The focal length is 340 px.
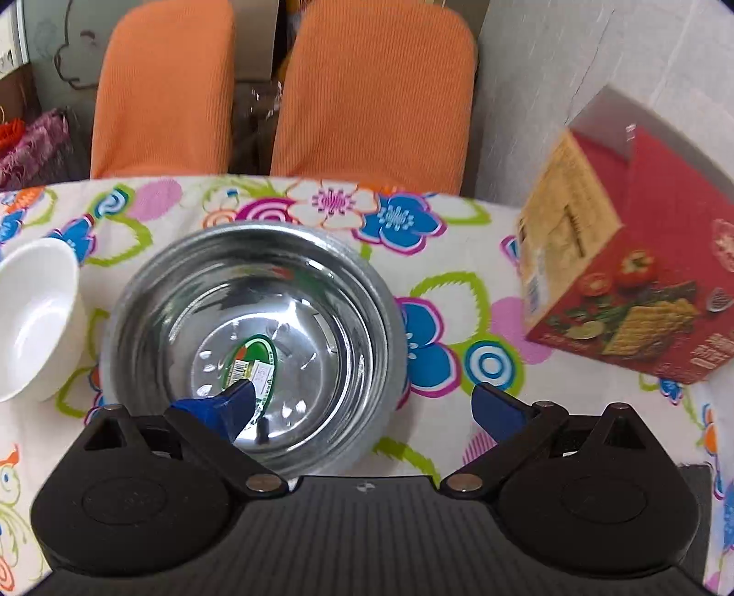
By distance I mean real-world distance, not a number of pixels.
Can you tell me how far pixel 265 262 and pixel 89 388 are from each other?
137 mm

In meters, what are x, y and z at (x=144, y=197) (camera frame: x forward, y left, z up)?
(0.245, 0.196, 0.090)

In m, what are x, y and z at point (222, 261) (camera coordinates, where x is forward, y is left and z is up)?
(0.172, 0.078, 0.021)

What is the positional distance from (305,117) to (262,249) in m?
0.524

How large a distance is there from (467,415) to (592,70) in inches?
22.66

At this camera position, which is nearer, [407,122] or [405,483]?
[405,483]

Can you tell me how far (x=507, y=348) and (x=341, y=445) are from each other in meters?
0.135

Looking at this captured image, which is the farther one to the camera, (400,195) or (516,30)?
(516,30)

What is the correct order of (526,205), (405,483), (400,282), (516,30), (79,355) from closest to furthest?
(405,483) < (79,355) < (400,282) < (526,205) < (516,30)

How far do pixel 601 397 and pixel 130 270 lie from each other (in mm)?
352

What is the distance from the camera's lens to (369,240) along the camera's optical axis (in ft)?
0.819

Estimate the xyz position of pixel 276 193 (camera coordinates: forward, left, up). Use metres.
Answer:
(0.267, 0.075, 0.088)

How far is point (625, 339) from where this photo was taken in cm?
19.1

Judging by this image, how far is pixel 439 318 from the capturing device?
0.219 m

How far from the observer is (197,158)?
22.98 inches

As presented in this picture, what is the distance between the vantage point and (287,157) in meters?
0.623

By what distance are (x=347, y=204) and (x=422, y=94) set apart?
457 mm

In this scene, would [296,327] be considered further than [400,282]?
No

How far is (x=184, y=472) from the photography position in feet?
0.171

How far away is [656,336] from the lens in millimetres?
179

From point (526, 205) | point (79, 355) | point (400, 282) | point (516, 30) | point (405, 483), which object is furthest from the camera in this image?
point (516, 30)

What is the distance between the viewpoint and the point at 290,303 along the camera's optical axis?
18.0cm

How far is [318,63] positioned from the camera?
52.6 cm
